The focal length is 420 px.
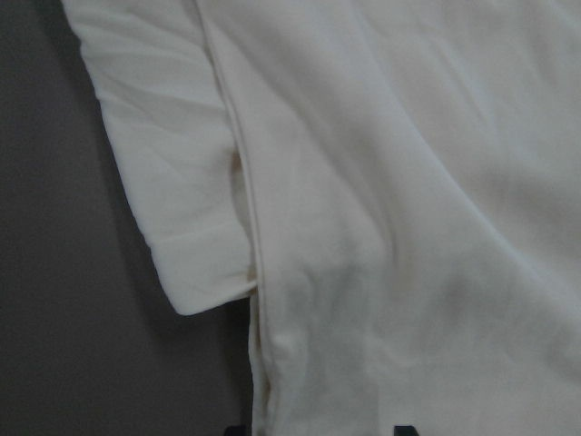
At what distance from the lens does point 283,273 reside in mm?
138

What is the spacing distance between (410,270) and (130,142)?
0.357ft

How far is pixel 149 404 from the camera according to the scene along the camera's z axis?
0.159 metres

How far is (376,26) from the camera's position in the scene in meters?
0.171

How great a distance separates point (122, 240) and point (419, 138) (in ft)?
0.388

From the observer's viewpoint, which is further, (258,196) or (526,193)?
(526,193)

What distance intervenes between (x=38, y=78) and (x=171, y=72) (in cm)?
5.0

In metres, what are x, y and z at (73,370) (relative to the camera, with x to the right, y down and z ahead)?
(-0.079, 0.054, 0.153)

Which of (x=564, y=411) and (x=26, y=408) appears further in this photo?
(x=564, y=411)

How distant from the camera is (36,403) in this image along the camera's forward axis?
150mm

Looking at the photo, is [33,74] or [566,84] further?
[566,84]

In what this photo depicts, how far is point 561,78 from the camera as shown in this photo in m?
0.182

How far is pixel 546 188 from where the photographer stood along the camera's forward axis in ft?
0.582

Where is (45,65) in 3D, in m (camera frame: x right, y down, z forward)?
(-0.090, -0.057, 0.154)

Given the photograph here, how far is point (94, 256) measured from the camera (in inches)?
6.09

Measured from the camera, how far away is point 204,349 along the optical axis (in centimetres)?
16.2

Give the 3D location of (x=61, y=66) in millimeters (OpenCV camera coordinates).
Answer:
(-85, -57, 155)

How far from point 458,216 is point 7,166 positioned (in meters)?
0.165

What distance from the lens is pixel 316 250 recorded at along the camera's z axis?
14.2 cm

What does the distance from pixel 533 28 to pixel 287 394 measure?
18.2 centimetres

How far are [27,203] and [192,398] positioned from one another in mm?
94
